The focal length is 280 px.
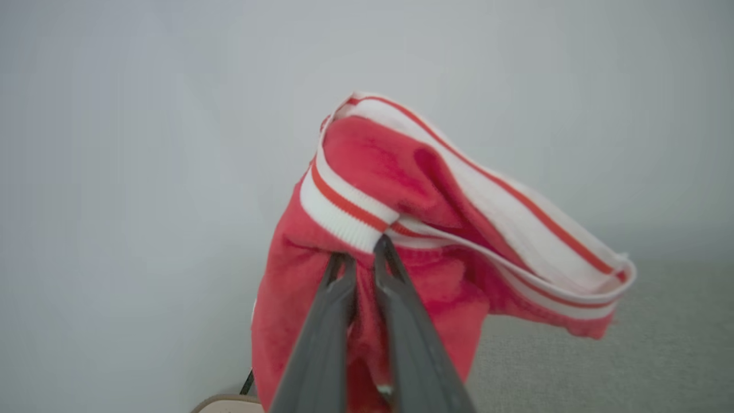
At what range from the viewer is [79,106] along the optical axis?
0.335 meters

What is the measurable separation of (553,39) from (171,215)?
23.34 inches

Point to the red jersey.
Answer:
(401,171)

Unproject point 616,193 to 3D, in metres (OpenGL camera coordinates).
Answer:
(0.396, 0.009, -0.432)

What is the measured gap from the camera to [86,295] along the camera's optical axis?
356mm

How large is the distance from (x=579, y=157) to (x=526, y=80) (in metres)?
0.150

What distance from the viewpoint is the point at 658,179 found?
1.319 feet

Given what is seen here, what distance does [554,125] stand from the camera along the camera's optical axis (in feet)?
1.293

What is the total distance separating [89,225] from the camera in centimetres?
35.2

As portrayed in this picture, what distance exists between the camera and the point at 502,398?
0.282 meters

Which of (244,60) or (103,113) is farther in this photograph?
(244,60)

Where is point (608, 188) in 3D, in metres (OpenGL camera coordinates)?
(0.382, 0.016, -0.432)

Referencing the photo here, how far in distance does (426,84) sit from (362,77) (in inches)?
3.76

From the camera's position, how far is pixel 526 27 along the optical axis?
0.329 m

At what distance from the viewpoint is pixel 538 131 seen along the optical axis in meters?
0.405

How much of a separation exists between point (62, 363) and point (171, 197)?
0.257m

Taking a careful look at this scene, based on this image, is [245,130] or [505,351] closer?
[505,351]
